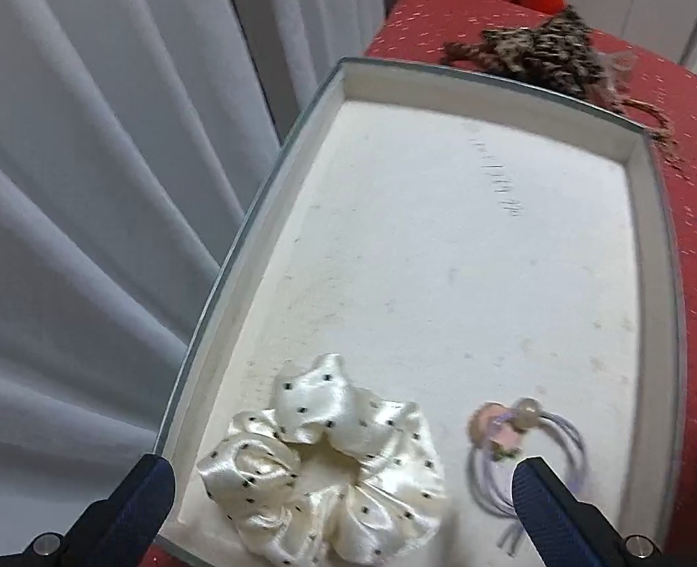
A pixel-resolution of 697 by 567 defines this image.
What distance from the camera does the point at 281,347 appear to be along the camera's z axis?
19.0 centimetres

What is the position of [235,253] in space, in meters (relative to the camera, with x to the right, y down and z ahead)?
(-0.052, -0.015, 0.185)

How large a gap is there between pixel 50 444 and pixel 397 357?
1.132ft

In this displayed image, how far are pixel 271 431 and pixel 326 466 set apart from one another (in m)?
0.027

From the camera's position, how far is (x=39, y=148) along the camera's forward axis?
0.219 metres

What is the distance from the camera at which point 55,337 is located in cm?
28.4

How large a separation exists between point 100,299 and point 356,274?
0.759ft

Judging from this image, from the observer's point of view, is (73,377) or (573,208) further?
(73,377)

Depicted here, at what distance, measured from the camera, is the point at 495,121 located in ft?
0.812

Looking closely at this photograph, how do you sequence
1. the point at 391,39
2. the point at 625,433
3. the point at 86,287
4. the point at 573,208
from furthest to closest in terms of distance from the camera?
the point at 391,39 > the point at 86,287 > the point at 573,208 > the point at 625,433

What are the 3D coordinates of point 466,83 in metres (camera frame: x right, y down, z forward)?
(0.076, -0.131, 0.233)

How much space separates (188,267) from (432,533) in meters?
0.358

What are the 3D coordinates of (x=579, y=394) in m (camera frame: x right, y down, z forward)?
(0.109, 0.048, 0.163)

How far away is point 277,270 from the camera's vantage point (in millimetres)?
210

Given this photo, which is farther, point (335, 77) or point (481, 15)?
point (481, 15)

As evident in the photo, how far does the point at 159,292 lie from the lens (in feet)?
1.349

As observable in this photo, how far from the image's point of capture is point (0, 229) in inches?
7.50

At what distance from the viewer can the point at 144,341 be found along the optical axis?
1.192 feet

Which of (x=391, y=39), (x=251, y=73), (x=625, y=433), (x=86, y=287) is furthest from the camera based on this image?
(x=251, y=73)

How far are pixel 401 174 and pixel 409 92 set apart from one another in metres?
0.071

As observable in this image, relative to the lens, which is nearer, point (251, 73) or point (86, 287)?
point (86, 287)

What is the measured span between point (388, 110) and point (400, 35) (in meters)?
0.132

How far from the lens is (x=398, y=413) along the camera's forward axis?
0.158m
